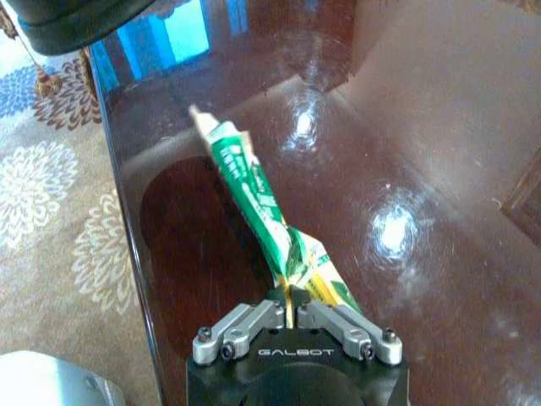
Prompt: From where this photo was taken, how far away is the spot at (239, 90), in meters? Roughly is fine.
Response: Roughly 0.38m.

Prompt: The spot at (406, 189): less than 0.2m from camera?
Response: No.

Prompt: What's the depth of the spot at (15, 266) in this frame, in meters? Roughly is fine.
Response: Roughly 1.01m.

Prompt: As seen in the photo, which lies farther from the camera: the spot at (424, 219) or the spot at (84, 244)?
Response: The spot at (84, 244).

Prompt: Give the depth of the spot at (198, 161) relative to the camera. (in meters) Roughly is fine.
Response: Roughly 0.32m.

Prompt: Estimate the distance from the camera to the spot at (20, 298). (in meters) Roughly is fine.
Response: Roughly 0.95m.

Prompt: distance from the spot at (406, 189) to the spot at (84, 244), in meters? Roughly is fine.
Response: Roughly 1.18m.

